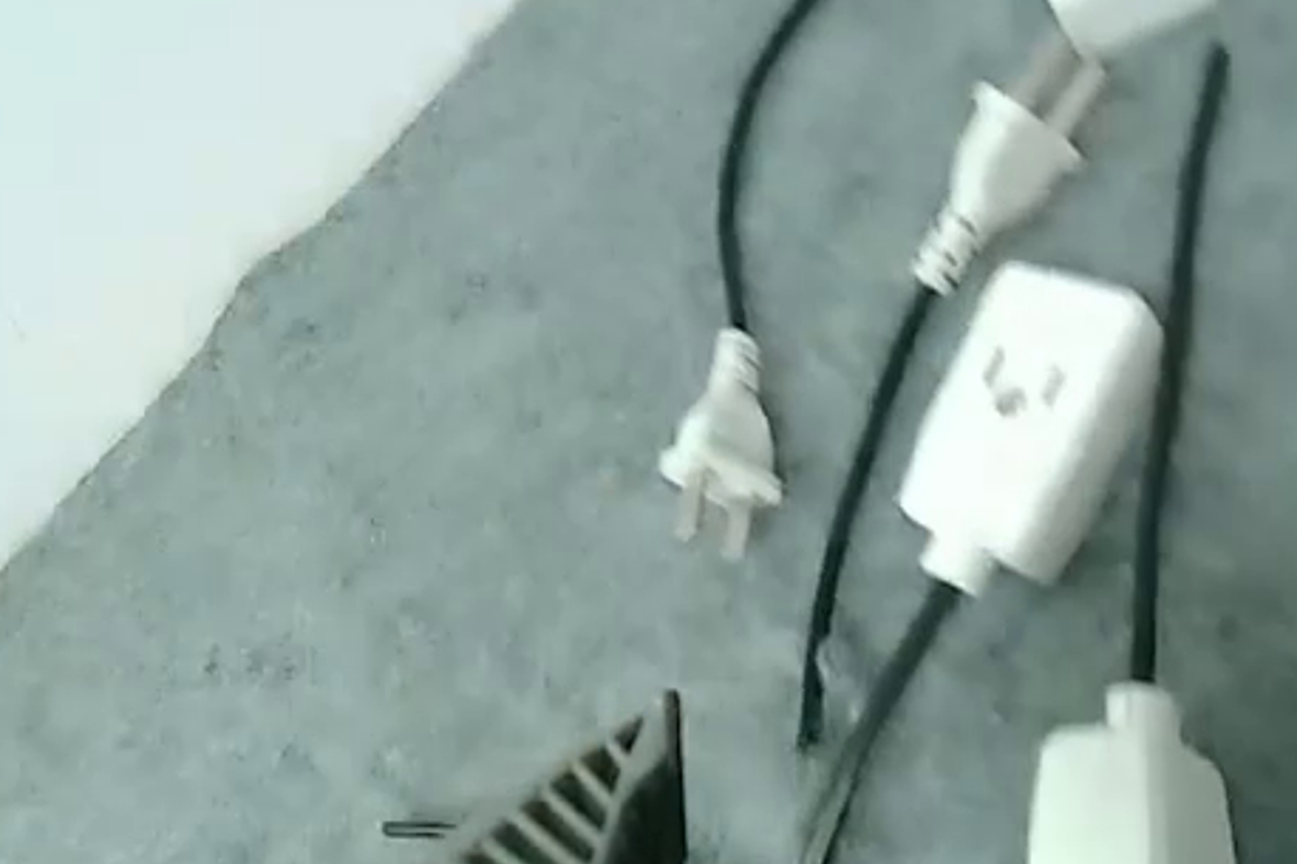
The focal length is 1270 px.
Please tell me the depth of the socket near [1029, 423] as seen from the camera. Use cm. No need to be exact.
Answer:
Somewhere near 22 cm.
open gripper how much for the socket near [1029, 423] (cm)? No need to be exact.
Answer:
The socket near [1029, 423]: about 3 cm.
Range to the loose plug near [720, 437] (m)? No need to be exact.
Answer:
Maybe 0.26 m.
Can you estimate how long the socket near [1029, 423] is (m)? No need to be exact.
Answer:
Best guess, 0.05 m.
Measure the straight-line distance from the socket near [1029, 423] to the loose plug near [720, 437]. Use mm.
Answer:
Around 72 mm, point to point.
